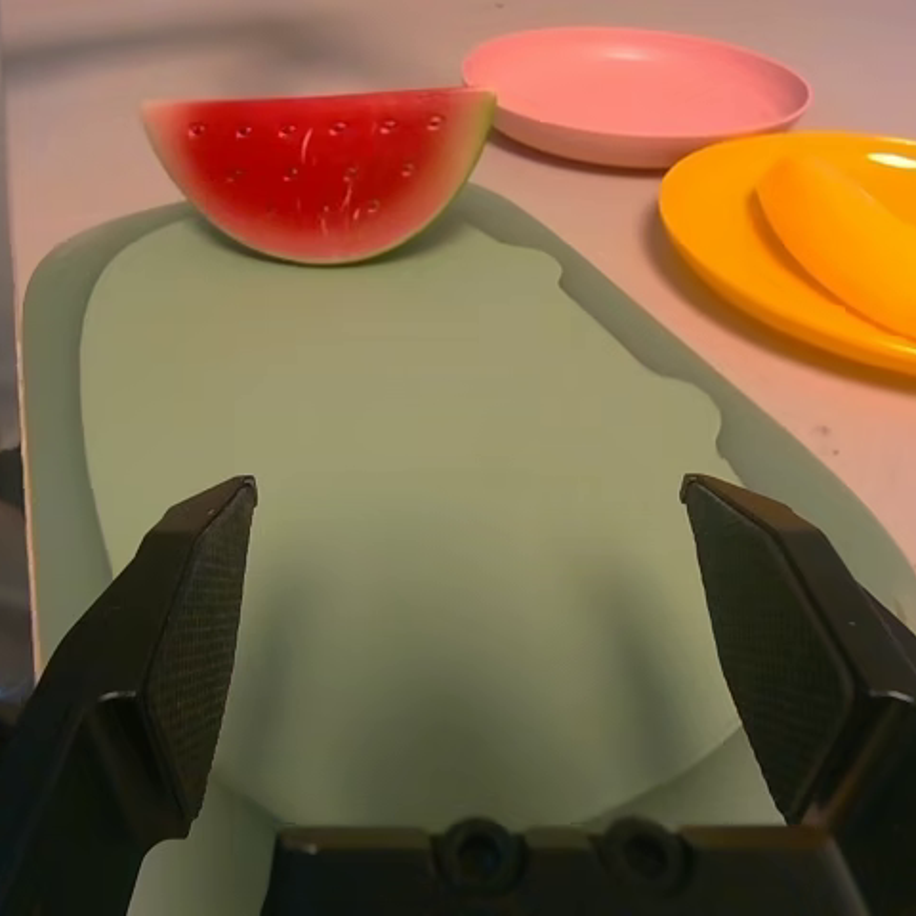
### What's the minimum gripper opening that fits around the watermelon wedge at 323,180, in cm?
Maybe 5.9 cm.

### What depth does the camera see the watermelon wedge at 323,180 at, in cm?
Roughly 27.7 cm.

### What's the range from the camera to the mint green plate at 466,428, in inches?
Roughly 9.3 in.

